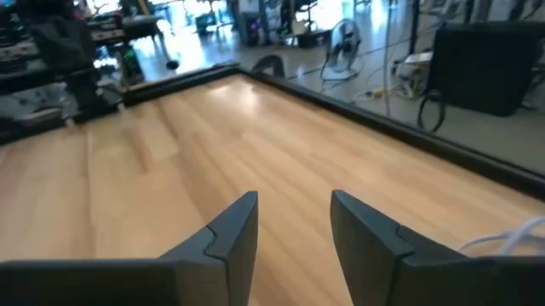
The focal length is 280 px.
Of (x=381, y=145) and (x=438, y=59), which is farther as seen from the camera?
(x=438, y=59)

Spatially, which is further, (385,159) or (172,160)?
(172,160)

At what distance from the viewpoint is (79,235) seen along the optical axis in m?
0.307

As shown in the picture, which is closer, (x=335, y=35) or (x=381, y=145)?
(x=381, y=145)

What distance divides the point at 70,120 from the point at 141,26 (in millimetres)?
681

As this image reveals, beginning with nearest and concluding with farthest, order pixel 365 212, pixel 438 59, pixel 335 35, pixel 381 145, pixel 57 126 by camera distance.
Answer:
pixel 365 212, pixel 381 145, pixel 57 126, pixel 438 59, pixel 335 35

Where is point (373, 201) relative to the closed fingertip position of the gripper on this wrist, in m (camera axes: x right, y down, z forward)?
(0.098, 0.030, 0.181)

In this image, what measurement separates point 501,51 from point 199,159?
2.246 m

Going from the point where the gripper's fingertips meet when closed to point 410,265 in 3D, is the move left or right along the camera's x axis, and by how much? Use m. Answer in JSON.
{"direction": "right", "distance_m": 0.019}

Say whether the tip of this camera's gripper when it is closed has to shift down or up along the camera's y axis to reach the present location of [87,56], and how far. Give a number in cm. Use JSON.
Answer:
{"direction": "up", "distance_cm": 16.8}

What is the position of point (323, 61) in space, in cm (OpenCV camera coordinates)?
(72.9, -128.9, 380.9)

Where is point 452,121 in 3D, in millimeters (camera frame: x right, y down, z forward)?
(1339, -241, 2011)

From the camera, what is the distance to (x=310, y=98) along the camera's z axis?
20.71 inches

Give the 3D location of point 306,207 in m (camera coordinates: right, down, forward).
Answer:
(0.038, 0.057, 0.295)

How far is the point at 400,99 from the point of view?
249.6 cm

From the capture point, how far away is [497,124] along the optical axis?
1.908 m

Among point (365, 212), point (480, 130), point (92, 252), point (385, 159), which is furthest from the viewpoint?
point (480, 130)

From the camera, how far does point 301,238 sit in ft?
0.859

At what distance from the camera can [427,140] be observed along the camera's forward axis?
34.9 centimetres

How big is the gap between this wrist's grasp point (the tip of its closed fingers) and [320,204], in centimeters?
19.6

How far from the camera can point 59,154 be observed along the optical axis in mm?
489

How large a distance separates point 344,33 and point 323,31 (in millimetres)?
1581

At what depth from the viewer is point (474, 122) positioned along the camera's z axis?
1958 mm

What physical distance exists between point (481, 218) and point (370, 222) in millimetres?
246

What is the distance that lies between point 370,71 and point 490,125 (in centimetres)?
151.9

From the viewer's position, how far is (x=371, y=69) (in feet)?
10.649

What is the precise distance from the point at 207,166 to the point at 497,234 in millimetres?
329
